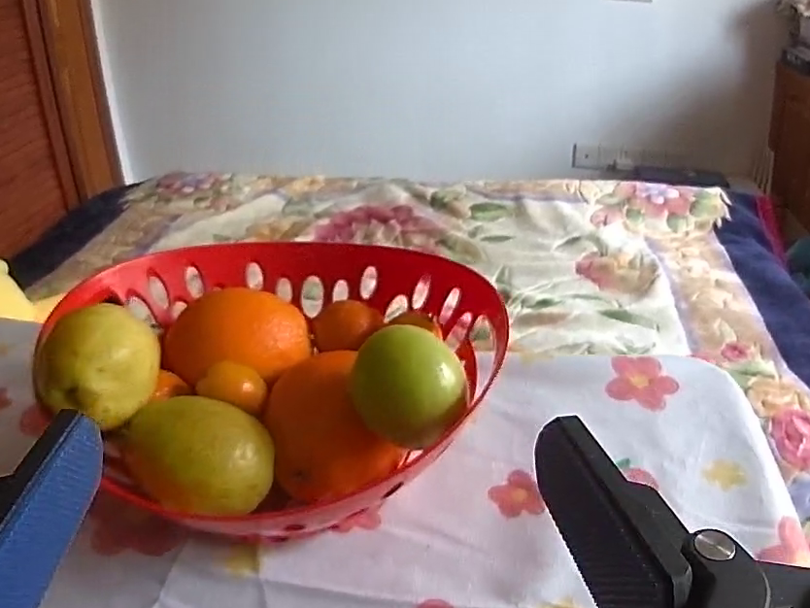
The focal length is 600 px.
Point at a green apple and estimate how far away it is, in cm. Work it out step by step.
Pixel: (407, 378)
Endpoints: (363, 342), (448, 426)
Size in the image = sqrt((448 - 363)^2 + (426 - 342)^2) = 120 px
Actual size ≈ 5.3 cm
Depth = focal length * actual size / size in the image = 600 * 5.3 / 120 = 26.5 cm
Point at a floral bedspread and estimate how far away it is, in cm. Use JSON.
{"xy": [595, 263], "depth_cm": 101.1}
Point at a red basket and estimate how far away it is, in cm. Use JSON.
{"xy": [395, 281], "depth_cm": 37.6}
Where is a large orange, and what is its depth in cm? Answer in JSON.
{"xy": [325, 452], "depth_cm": 26.5}
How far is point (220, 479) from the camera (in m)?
0.236
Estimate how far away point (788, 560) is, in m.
0.212
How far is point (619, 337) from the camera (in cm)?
81.3
